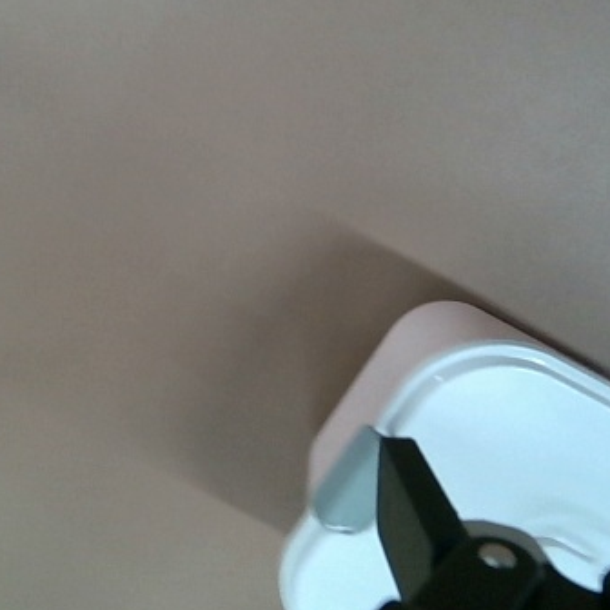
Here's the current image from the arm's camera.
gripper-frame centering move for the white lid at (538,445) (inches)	right: 7.5; down: 3.6
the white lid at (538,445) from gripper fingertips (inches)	12.0
